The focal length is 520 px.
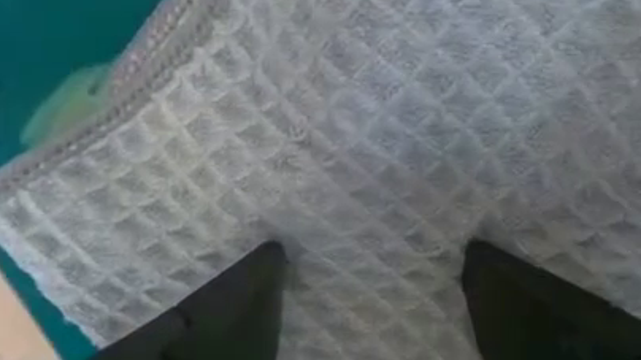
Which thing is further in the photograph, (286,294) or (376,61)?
(286,294)

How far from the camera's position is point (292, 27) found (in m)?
0.094

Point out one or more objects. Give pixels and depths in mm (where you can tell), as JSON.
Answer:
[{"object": "pale grey waffle-weave microfiber towel", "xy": [483, 75], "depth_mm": 89}, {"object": "light green towel", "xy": [62, 107]}]

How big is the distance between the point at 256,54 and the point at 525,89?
0.050 metres

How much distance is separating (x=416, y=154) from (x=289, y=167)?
2.5 centimetres

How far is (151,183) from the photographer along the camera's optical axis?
0.108 metres

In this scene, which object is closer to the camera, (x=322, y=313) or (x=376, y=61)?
(x=376, y=61)

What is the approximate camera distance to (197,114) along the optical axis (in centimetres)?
10.3

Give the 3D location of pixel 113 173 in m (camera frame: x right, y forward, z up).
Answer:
(-0.043, 0.108, 0.001)

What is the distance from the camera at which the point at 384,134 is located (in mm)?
96

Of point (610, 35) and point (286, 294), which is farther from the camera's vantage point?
point (286, 294)

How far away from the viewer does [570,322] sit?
7.0cm

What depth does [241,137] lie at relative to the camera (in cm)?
10.3

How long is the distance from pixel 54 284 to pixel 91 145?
32 mm

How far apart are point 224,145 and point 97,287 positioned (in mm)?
43

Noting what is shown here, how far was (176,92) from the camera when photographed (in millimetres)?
103

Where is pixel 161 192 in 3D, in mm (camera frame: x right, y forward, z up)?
(-33, 108, -3)

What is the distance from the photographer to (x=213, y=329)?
68mm
